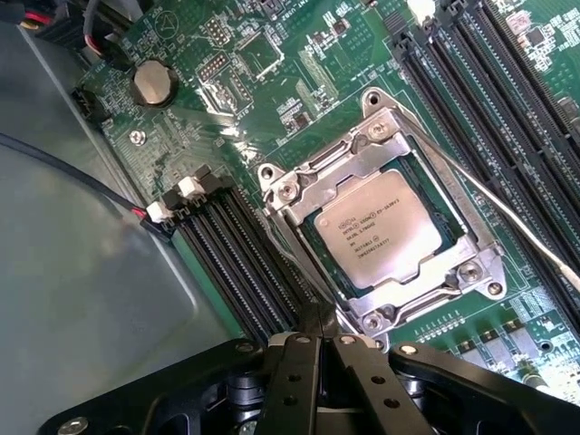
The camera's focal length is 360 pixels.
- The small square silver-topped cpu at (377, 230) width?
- Approximately 43 mm.
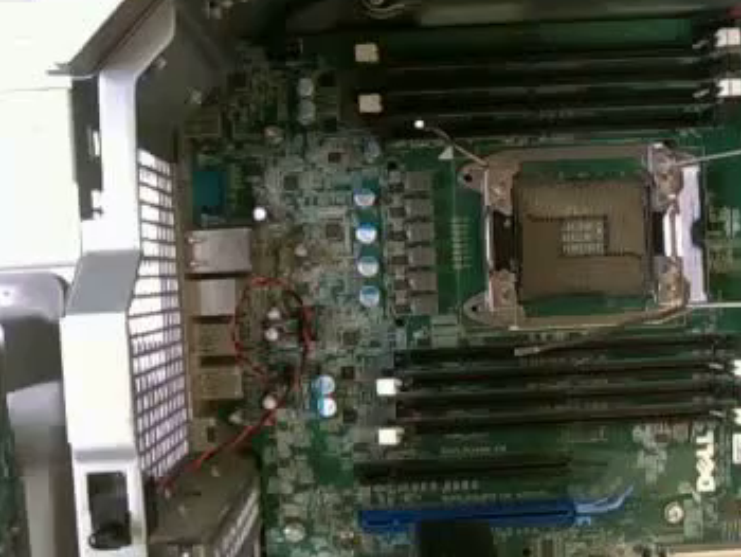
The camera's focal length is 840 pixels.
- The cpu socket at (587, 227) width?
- Approximately 88 mm.
